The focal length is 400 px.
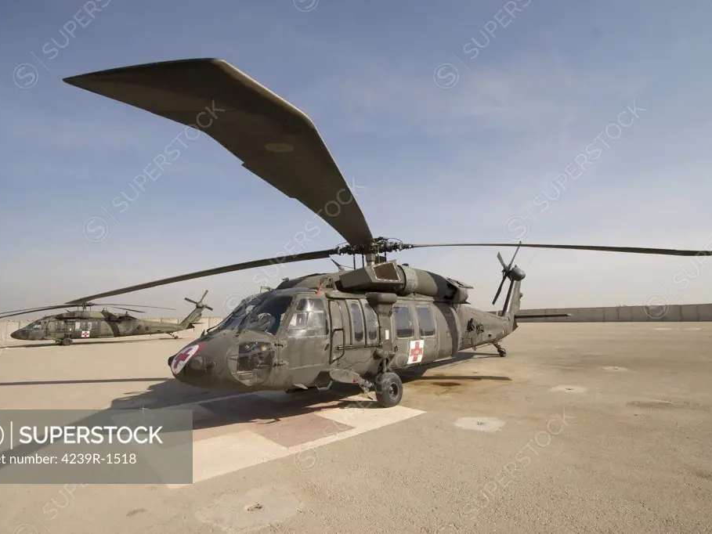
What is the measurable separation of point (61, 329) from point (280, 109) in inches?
1165

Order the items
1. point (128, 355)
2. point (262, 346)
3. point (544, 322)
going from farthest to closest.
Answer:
point (544, 322) → point (128, 355) → point (262, 346)

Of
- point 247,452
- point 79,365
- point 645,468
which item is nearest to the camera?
point 645,468

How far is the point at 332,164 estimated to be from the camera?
16.1 feet

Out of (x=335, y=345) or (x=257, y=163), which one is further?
(x=335, y=345)

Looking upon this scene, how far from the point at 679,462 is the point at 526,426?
2.01m

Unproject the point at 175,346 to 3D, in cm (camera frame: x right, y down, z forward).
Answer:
(-1129, 498, 2552)

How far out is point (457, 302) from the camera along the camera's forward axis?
11861 millimetres

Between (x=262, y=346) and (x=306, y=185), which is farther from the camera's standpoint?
(x=262, y=346)

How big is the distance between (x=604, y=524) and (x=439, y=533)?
1.42 meters

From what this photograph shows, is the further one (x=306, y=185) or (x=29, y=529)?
(x=306, y=185)

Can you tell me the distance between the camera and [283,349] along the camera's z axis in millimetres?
6996

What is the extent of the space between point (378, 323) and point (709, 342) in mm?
19433

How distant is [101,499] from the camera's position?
4.20 m

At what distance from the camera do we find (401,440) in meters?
5.83

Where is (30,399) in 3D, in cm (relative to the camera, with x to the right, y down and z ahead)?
(-734, 300, 928)

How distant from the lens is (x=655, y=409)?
7.23 meters

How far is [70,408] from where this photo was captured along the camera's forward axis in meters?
8.33

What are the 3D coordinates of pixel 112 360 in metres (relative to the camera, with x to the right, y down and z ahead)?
(-10.41, 4.02, 17.53)

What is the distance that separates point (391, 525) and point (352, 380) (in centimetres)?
411

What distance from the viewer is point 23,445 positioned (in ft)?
19.9

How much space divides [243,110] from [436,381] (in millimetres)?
9206

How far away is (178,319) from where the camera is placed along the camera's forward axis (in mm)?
59804
